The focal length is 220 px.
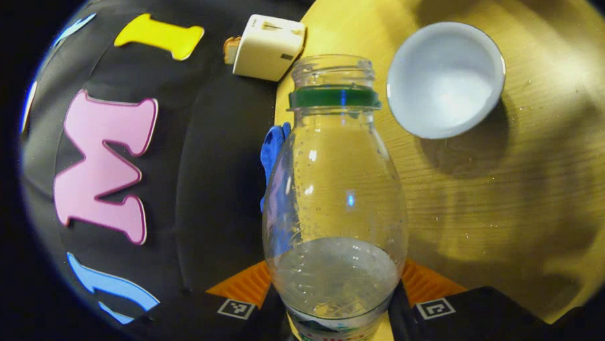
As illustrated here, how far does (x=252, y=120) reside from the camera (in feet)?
1.691

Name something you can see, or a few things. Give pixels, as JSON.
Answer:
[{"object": "white open teacup", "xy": [445, 79]}, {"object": "clear water bottle", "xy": [334, 193]}]

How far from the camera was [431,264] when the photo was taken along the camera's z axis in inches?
5.44

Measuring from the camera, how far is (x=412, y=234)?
162 mm

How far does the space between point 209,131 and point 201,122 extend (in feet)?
0.103

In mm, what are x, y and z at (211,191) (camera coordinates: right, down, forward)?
(-201, 55, 436)

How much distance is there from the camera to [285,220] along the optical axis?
0.263ft

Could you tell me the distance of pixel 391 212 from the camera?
7.7 centimetres

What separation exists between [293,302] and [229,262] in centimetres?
40.8

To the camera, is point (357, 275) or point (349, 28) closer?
point (357, 275)

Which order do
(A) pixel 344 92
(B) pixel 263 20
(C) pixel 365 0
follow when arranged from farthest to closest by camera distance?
(B) pixel 263 20
(C) pixel 365 0
(A) pixel 344 92

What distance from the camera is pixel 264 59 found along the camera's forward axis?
447 millimetres

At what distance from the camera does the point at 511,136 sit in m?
0.084

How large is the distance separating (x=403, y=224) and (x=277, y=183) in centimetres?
5.7

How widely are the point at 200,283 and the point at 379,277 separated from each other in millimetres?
465

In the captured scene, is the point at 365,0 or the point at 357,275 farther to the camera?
the point at 365,0

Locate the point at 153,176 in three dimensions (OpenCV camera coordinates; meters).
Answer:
(-0.327, 0.021, 0.376)

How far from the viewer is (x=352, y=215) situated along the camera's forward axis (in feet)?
0.244
